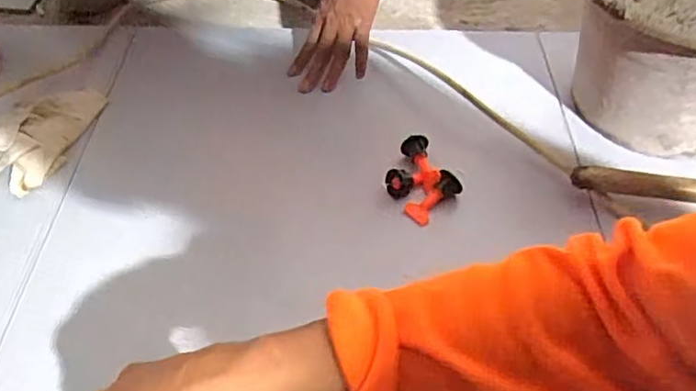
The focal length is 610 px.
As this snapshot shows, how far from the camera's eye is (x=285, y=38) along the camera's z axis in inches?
34.55

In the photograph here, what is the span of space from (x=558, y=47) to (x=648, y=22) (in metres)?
0.283

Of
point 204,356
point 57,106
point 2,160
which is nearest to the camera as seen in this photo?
point 204,356

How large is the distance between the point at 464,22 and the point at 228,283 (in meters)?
0.592

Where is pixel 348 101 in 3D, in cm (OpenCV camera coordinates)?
(0.0, -12.9, 82.9)

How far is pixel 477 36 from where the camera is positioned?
0.915 m

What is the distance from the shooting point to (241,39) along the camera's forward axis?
902 mm

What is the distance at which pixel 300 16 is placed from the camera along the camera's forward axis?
97.7cm

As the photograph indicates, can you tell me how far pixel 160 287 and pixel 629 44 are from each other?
0.541 meters

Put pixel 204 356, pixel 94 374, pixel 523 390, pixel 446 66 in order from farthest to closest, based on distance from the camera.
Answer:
pixel 446 66
pixel 94 374
pixel 204 356
pixel 523 390

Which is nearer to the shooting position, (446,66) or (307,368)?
(307,368)

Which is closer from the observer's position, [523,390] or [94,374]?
[523,390]

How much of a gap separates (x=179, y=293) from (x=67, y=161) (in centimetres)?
24.5

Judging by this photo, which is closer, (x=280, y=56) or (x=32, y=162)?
(x=32, y=162)

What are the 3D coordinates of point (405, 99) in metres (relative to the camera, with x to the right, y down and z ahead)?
(0.076, -0.129, 0.820)

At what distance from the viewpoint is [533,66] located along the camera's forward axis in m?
0.874

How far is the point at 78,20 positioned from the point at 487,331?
3.057 feet

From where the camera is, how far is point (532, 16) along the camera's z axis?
98.9cm

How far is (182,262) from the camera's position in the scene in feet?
2.062

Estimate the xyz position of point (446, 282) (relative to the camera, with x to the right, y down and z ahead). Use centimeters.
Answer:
(5.4, 4.8, 34.6)

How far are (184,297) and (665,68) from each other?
0.549 meters

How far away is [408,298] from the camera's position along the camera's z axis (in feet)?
1.119

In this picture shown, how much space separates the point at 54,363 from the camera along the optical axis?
55.8 cm
